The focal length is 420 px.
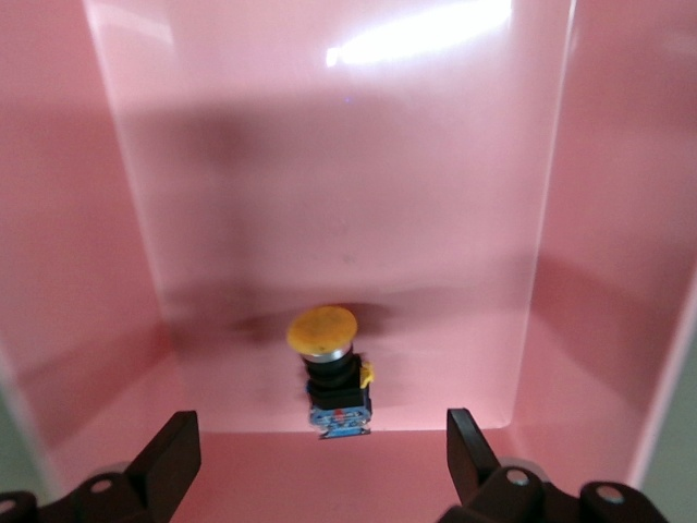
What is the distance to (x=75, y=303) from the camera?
0.617 feet

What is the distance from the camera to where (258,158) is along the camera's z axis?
0.704 feet

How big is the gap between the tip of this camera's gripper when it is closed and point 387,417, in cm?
13.2

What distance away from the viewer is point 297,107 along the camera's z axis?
0.669 ft

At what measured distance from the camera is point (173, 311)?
0.254 meters

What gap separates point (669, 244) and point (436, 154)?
108mm

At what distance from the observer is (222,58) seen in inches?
7.70

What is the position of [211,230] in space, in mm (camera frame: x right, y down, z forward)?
(-76, -18, 231)

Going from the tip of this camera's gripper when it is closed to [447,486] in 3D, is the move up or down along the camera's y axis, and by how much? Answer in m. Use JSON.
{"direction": "down", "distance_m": 0.074}

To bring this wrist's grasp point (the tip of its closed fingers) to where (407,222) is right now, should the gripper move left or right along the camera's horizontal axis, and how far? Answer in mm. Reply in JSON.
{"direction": "right", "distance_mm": 41}

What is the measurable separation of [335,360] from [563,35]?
190 mm

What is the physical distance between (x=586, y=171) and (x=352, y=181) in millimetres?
108

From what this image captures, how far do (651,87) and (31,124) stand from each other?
9.02 inches

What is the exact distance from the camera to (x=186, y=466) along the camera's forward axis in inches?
5.43

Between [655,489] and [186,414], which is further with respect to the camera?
[655,489]

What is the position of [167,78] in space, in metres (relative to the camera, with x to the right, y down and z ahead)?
(-0.088, -0.088, 0.200)

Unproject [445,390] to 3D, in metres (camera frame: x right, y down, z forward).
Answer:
(0.061, 0.082, 0.272)

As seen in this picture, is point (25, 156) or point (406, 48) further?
point (406, 48)

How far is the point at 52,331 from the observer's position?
175mm

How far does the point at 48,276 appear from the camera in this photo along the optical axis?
173 mm

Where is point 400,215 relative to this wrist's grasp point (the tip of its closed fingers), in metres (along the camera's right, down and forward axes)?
(0.037, -0.085, 0.061)

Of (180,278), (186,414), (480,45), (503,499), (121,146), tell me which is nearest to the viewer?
(503,499)

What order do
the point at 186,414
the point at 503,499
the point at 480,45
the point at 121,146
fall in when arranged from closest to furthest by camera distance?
the point at 503,499 → the point at 186,414 → the point at 480,45 → the point at 121,146

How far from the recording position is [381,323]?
0.253 m

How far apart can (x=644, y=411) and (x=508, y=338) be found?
10.1 cm

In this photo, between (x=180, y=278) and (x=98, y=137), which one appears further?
(x=180, y=278)

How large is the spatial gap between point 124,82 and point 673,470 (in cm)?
42.2
